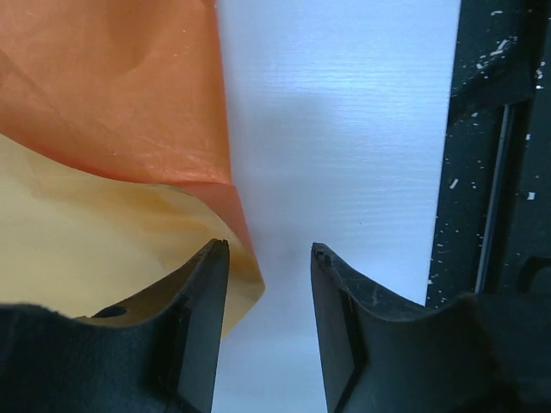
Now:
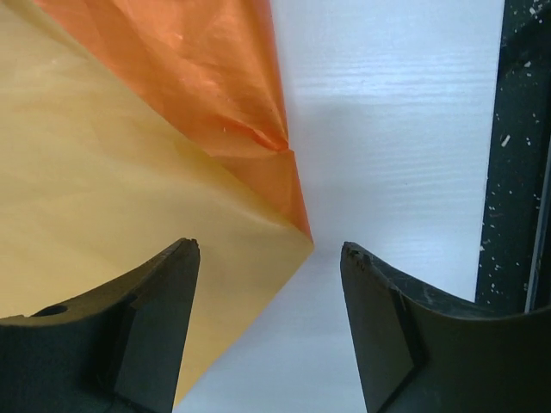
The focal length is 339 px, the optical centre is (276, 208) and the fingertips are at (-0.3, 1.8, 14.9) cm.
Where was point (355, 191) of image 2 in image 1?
[311, 229]
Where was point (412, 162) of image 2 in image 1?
[367, 201]
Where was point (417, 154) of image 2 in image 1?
[370, 194]
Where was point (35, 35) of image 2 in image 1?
out of view
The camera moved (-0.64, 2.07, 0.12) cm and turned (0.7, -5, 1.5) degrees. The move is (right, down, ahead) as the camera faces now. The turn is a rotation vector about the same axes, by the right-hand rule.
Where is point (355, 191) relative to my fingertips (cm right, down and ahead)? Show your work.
Match in image 1: (311, 229)
Lens distortion: small
Without the rotation = (311, 229) rotated by (-0.7, 5, -1.5) degrees = (342, 232)
Parallax in y = 232 − 191 = 41 px
Pixels from centre = 232 − 208 = 24 px
Depth = (focal length × move down − pixels from centre × move ahead) ÷ parallax = (339 × 2.07 − 24 × 0.12) ÷ 41 = (701.73 − 2.88) ÷ 41 = 698.85 ÷ 41 = 17.0 cm
Right of the camera = (x − centre x) × depth ÷ focal length = (355 − 276) × 17.0 ÷ 339 = 4.0 cm
Down from the camera = (y − centre y) × depth ÷ focal length = (191 − 208) × 17.0 ÷ 339 = -0.9 cm
From the fingertips = (right, down, depth) − fingertips = (4.0, -0.9, 17.0) − (-0.3, 1.8, 14.9) = (4.3, -2.7, 2.1) cm
Between the fingers? no
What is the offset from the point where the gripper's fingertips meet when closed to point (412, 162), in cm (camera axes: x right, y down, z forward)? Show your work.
Match in image 1: (367, 201)
Lens distortion: small
Without the rotation = (367, 201) rotated by (-0.7, 5, -1.5) degrees = (399, 202)
Parallax in y = 202 − 162 = 40 px
Pixels from centre = 202 − 208 = -6 px
Depth = (focal length × move down − pixels from centre × move ahead) ÷ parallax = (339 × 2.07 − (-6) × 0.12) ÷ 40 = (701.73 − (-0.72)) ÷ 40 = 702.45 ÷ 40 = 17.6 cm
Right of the camera = (x − centre x) × depth ÷ focal length = (412 − 276) × 17.6 ÷ 339 = 7.1 cm
Down from the camera = (y − centre y) × depth ÷ focal length = (162 − 208) × 17.6 ÷ 339 = -2.4 cm
From the fingertips = (right, down, depth) − fingertips = (7.1, -2.4, 17.6) − (-0.3, 1.8, 14.9) = (7.4, -4.2, 2.7) cm
Between the fingers? no
